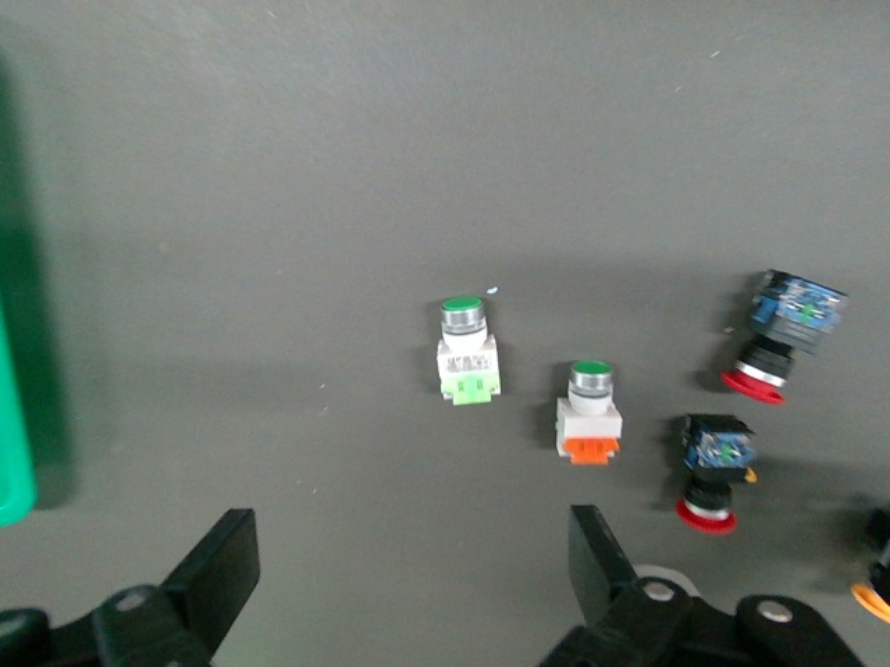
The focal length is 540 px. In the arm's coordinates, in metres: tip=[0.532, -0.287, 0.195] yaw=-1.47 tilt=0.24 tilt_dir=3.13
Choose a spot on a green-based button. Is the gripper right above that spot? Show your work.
Green-based button: at (467, 350)
Spot straight below the gripper: (439, 351)
Error right in the picture ≈ 0.018 m
Error up in the picture ≈ 0.000 m
Picture right, in the arm's axes = (cos(yaw), sin(yaw)) = (cos(-1.47), sin(-1.47)) = (0.101, -0.995)
Picture up, in the arm's axes = (-sin(yaw), cos(yaw)) = (0.995, 0.101)
Move = error right × picture right + error up × picture up = 0.018 × (0.101, -0.995) + 0.000 × (0.995, 0.101) = (0.002, -0.018) m
Goal = tip + move = (0.532, -0.287) + (0.002, -0.018) = (0.534, -0.305) m
Length of the move = √(0.002² + (-0.018)²) = 0.018 m
Lined up (within 0.02 m)? 0.018 < 0.02, so yes
